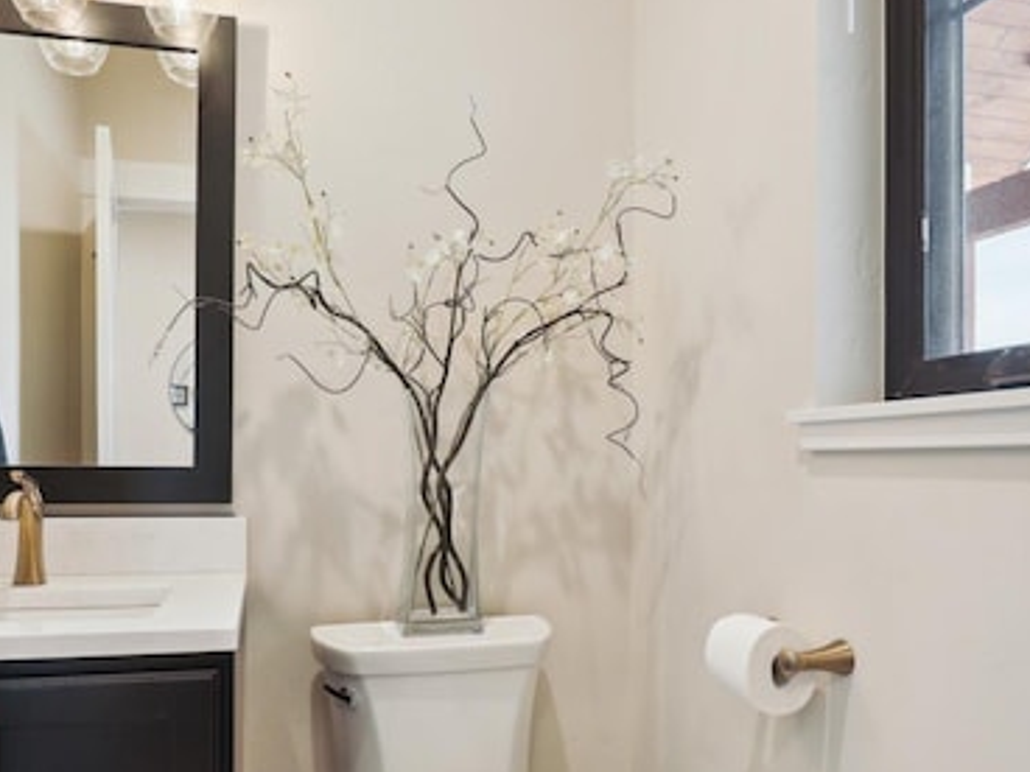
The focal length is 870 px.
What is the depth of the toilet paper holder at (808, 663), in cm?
120.4
